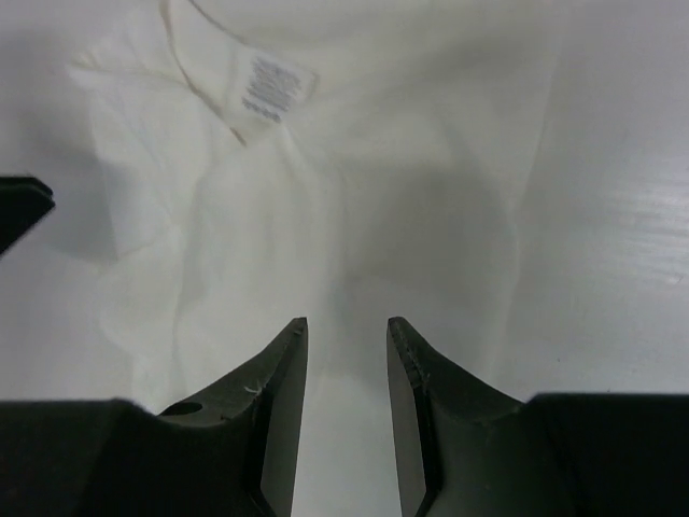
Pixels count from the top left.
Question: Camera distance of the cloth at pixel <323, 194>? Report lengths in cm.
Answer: Approximately 19.8 centimetres.

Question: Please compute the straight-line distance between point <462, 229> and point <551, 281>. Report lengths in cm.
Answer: Approximately 3.9 centimetres.

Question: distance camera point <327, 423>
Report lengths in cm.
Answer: Approximately 22.5 centimetres.

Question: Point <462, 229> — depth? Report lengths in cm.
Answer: Point <462, 229> sits about 17.2 centimetres away.

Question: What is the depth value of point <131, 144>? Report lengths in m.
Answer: Close to 0.252 metres.

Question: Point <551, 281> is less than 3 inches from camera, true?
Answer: no

